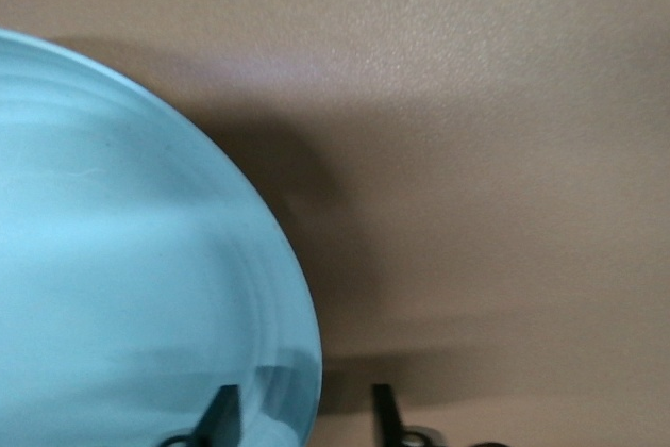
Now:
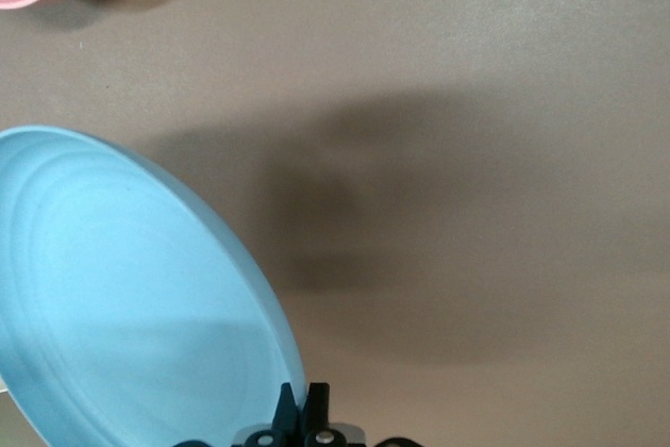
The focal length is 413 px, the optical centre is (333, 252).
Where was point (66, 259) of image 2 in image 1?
out of view
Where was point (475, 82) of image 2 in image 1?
[84, 135]
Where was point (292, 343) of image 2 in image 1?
moved
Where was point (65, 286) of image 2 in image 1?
out of view
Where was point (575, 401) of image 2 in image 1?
out of view
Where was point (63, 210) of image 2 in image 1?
out of view
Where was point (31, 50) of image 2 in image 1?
out of view
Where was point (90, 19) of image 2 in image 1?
out of view
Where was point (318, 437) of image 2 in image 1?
on the gripper
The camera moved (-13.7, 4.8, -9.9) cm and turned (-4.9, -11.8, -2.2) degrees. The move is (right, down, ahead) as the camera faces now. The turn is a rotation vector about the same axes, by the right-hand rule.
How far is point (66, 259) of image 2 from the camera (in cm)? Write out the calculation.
In image 1: out of view, so can't triangulate
Depth ≈ 20.6 cm
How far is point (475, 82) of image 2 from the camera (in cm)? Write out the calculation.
In image 1: (84, 135)
Lens distortion: small
Corrected for the turn = (84, 135) rotated by (4.9, 11.8, 2.2) degrees = (188, 101)
Disparity in x = 188 - 475 = -287 px
Pixels from centre = 188 - 333 = -145 px
Depth = (focal length × move right - pixels from centre × move ahead) / disparity = (413 × (-13.7) - (-145) × (-9.9)) / (-287) = (-5658.1 - 1435.5) / (-287) = -7093.6 / (-287) = 24.7 cm
